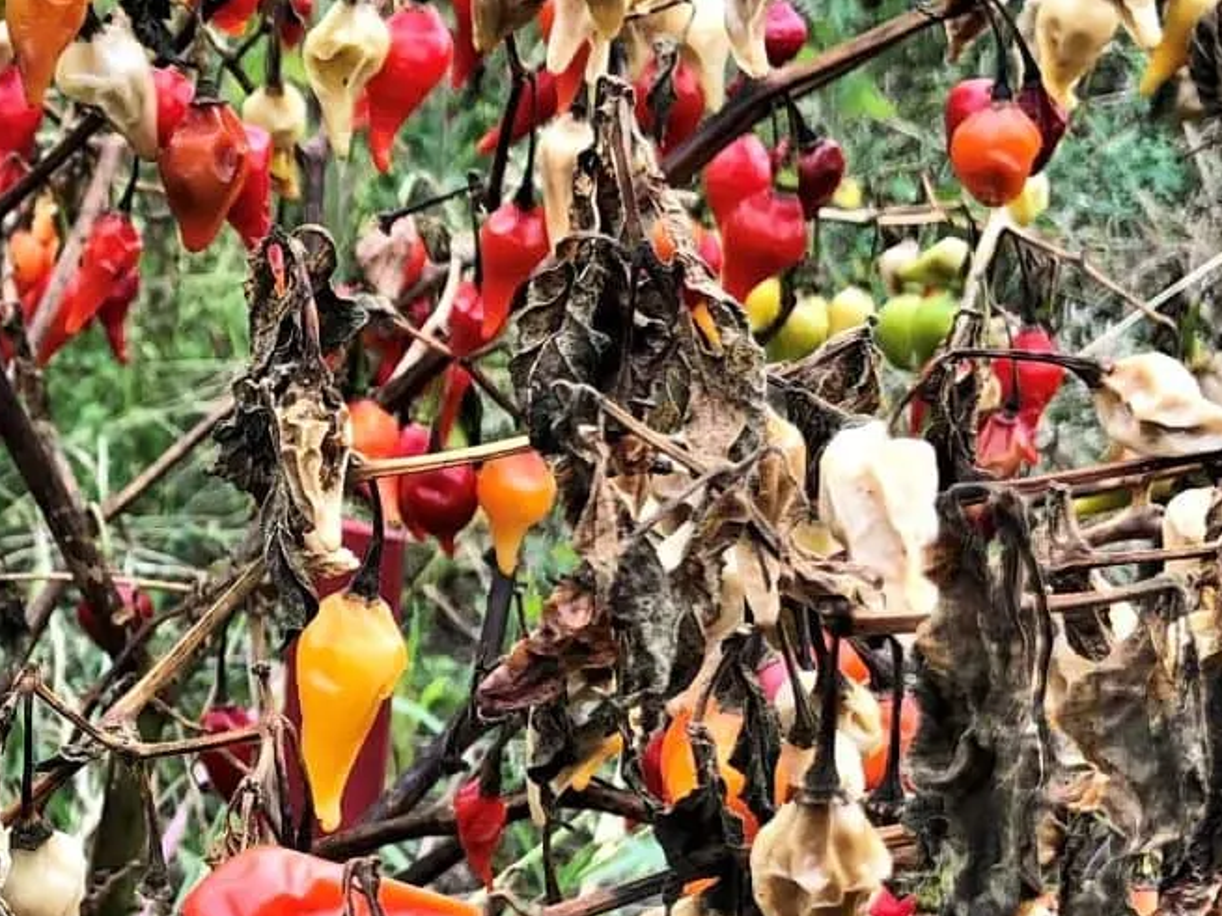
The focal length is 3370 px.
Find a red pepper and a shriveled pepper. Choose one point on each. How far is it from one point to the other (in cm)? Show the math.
Red pepper: pixel (303, 913), depth: about 36.9 cm
Shriveled pepper: pixel (344, 681), depth: about 39.0 cm
Difference across the image: about 2.5 cm
Depth difference = 39.0 - 36.9 = 2.1 cm
Total distance = sqrt(difference across the image^2 + depth difference^2) = sqrt(2.5^2 + 2.1^2) = 3.3 cm
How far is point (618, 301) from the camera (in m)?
0.361
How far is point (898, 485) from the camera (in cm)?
33.6
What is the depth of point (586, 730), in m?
0.363
